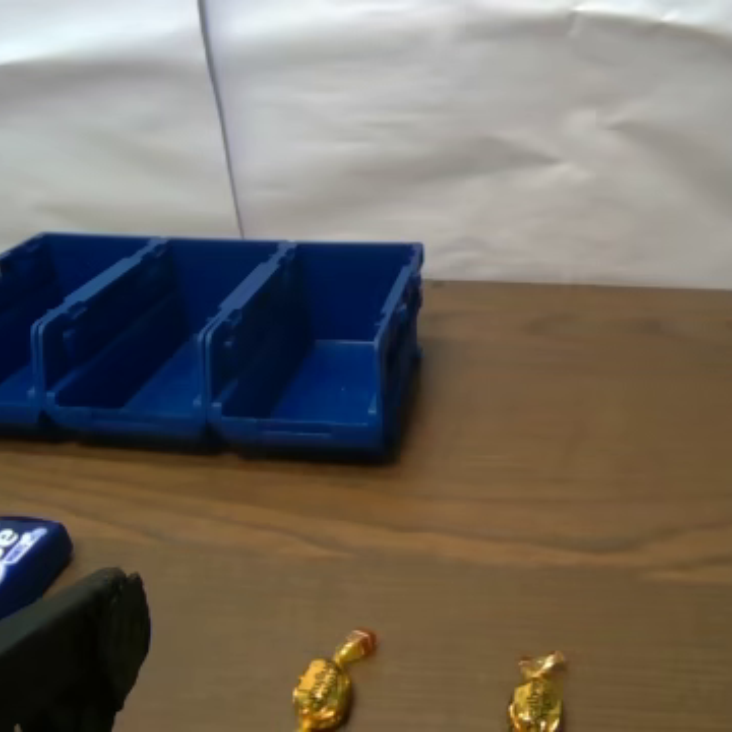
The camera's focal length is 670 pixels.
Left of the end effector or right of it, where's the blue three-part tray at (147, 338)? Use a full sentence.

Relative to the gripper, the blue three-part tray at (147, 338) is on the left.

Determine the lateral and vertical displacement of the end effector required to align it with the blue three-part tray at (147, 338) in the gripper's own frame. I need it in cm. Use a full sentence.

The in-plane displacement from the gripper axis to the blue three-part tray at (147, 338) amounts to 22.0 centimetres to the left and 12.0 centimetres down.

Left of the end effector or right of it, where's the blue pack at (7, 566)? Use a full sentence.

Relative to the gripper, the blue pack at (7, 566) is on the left.

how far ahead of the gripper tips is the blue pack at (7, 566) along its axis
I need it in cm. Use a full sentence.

Moving straight along its axis, the tool tip reaches the level of the blue pack at (7, 566) after 13.5 centimetres.

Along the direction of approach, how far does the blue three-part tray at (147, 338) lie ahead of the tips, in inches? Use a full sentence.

To be level with the blue three-part tray at (147, 338), the gripper must still advance 13.0 inches.

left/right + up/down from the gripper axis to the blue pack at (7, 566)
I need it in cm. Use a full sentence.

The in-plane displacement from the gripper axis to the blue pack at (7, 566) amounts to 20.0 centimetres to the left and 13.6 centimetres down.

